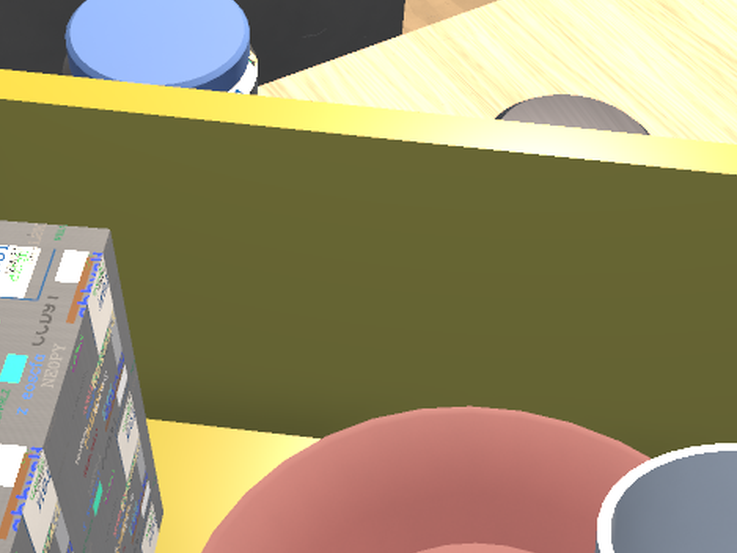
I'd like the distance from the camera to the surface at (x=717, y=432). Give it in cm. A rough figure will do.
50cm
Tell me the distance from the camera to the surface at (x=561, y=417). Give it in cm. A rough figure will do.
50cm
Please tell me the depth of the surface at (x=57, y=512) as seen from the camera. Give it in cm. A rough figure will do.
35cm
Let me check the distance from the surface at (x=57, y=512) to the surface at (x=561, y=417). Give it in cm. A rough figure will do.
22cm
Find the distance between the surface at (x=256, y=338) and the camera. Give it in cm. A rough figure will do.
48cm
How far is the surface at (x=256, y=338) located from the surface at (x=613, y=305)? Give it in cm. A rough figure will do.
13cm
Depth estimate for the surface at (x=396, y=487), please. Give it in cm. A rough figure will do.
41cm
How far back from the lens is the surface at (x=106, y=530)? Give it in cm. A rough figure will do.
41cm
